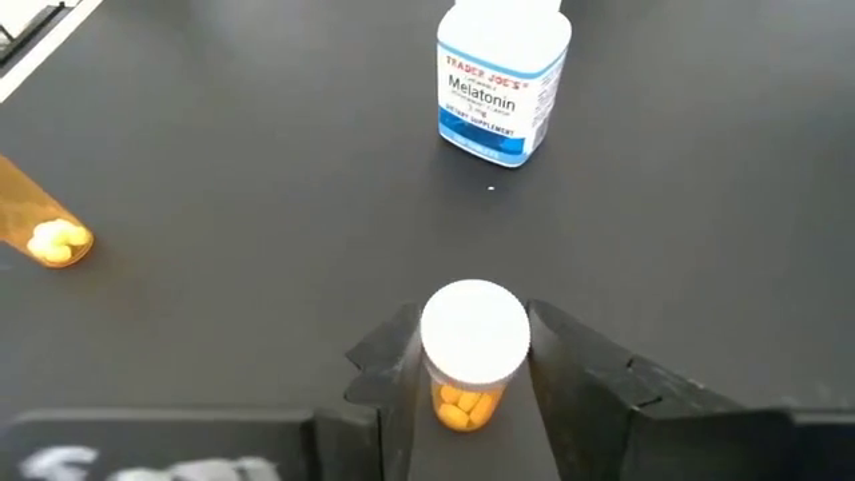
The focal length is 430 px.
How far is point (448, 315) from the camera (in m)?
0.106
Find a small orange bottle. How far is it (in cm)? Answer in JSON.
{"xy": [43, 229], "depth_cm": 17.6}
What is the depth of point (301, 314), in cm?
17.3
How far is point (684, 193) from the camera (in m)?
0.201
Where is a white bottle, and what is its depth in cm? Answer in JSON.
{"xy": [502, 38], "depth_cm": 16.1}
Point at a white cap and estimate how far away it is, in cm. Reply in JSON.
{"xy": [476, 333], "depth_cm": 10.3}
